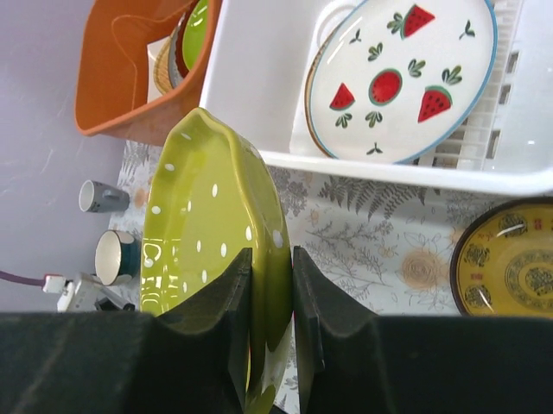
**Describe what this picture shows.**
A dark gripper holds a green dish with white dots above a floral cloth, with a white rack holding a watermelon-patterned plate, an orange bin, two cups and a yellow patterned plate around it.

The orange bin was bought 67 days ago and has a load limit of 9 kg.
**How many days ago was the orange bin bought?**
The orange bin was bought 67 days ago.

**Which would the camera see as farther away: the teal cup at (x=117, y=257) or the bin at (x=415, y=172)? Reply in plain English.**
Of the teal cup at (x=117, y=257) and the bin at (x=415, y=172), the more remote from the camera is the teal cup.

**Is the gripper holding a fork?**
No, the gripper is holding a green dish with white dots.

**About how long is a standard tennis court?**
A standard tennis court is about 23.8 metres long.

